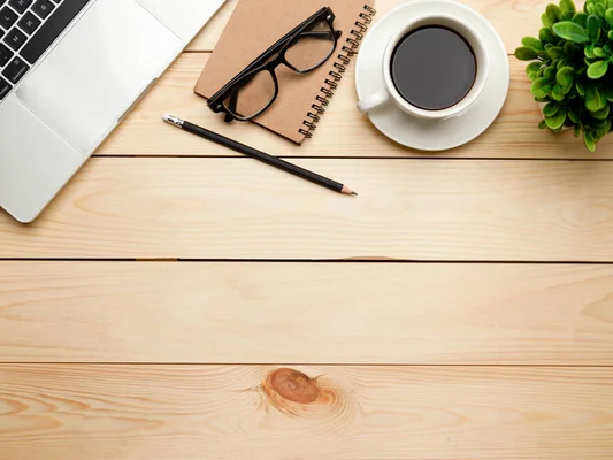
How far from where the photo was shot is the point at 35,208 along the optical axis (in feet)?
2.34

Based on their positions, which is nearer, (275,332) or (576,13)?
(576,13)

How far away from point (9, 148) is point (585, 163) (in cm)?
70

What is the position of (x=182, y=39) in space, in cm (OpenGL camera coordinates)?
(-15, 23, -72)

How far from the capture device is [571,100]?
65 cm

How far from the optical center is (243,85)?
0.73 meters

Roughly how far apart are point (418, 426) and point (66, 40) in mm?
633

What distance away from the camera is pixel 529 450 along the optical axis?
2.41 ft

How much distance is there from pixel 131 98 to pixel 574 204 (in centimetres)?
56

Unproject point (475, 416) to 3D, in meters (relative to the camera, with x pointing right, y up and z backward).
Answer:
(0.21, -0.23, -0.73)

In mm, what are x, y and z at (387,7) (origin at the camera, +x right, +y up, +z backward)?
(101, 278, -735)

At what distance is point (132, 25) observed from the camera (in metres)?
0.71

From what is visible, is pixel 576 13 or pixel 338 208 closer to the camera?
pixel 576 13

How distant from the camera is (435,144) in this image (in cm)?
71

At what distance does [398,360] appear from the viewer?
73 centimetres

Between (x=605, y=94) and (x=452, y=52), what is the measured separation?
0.57ft

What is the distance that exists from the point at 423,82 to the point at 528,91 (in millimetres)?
148

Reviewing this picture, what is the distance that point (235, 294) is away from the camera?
28.9 inches

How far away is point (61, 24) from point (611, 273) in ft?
2.40

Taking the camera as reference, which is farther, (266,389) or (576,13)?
(266,389)

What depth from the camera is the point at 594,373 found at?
2.41 feet
